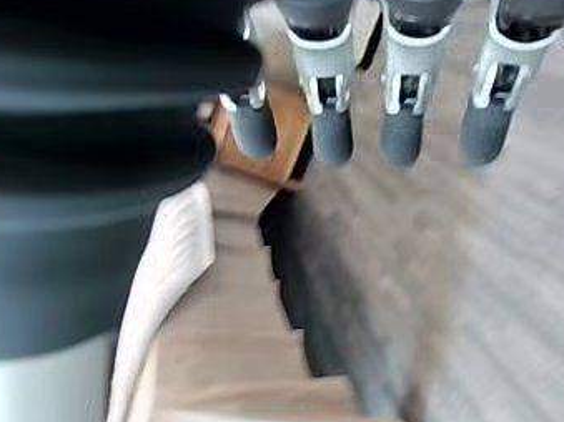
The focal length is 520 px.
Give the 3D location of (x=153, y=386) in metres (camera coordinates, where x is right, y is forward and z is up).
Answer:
(-0.236, 0.987, -0.328)

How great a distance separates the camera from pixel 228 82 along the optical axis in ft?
0.234

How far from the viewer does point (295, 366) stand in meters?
1.108

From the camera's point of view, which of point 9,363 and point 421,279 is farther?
point 421,279

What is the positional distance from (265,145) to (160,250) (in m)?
1.316

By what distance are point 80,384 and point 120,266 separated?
0.023 metres

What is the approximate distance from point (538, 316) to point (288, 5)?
88.8cm

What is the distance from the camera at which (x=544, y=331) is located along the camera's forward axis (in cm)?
84.2

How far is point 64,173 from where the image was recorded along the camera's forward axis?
0.065 m

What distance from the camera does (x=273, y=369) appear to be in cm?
108.3

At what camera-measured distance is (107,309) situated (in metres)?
0.081

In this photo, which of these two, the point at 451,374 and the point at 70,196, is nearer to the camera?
the point at 70,196

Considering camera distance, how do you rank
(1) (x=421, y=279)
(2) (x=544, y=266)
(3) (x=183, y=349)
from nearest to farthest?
(2) (x=544, y=266)
(3) (x=183, y=349)
(1) (x=421, y=279)

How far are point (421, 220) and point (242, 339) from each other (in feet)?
1.733

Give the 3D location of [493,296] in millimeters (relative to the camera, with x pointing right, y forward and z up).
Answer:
(409, 975, -166)

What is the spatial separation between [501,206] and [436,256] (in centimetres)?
20.9

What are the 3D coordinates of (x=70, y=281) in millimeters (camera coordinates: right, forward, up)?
(-28, 73, -10)

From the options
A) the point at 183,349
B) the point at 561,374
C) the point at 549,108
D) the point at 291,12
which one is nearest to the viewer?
the point at 291,12

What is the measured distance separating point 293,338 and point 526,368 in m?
0.503

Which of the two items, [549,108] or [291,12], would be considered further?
[549,108]

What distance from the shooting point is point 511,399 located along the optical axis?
0.862m

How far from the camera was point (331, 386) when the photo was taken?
1036 millimetres

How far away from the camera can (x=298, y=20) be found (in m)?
0.133
